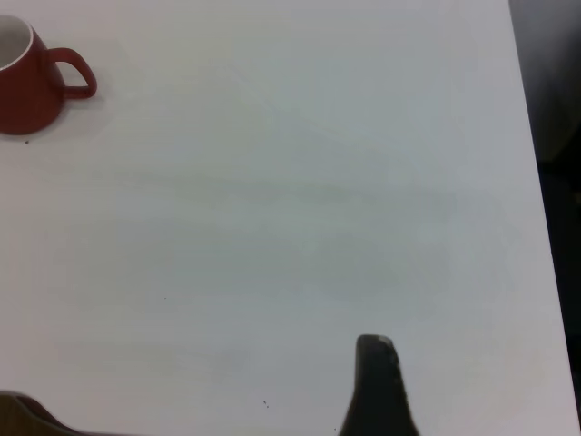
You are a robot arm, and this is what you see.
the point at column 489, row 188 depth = 0.548 m.
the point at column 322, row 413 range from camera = 0.447 m.
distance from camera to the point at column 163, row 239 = 0.517 m.
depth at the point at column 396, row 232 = 0.524 m.
